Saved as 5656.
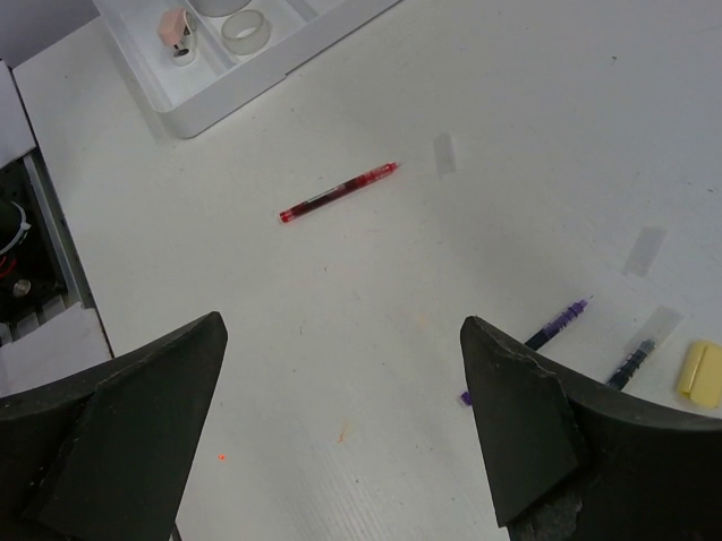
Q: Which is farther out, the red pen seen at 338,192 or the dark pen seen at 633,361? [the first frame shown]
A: red pen
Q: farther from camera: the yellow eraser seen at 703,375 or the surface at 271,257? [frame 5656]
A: surface at 271,257
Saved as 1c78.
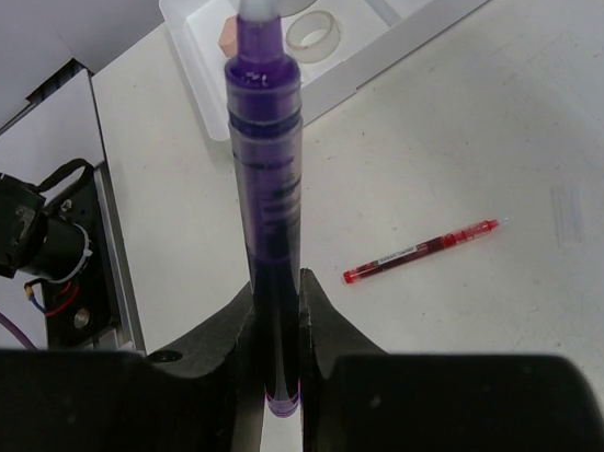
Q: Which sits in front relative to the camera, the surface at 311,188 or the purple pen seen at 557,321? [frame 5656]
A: purple pen seen at 557,321
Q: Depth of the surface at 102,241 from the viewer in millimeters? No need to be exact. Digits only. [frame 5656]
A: 449
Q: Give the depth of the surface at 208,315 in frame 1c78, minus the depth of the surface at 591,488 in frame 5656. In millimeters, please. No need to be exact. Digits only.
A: 304
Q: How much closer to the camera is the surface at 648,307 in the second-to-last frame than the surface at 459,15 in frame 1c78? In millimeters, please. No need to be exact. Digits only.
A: 54
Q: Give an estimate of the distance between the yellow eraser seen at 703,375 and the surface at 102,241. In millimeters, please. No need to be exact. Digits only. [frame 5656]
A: 522
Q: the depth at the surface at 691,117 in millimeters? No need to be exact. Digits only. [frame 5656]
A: 370
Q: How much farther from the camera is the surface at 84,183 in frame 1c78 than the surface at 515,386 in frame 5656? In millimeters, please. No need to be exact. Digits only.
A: 397
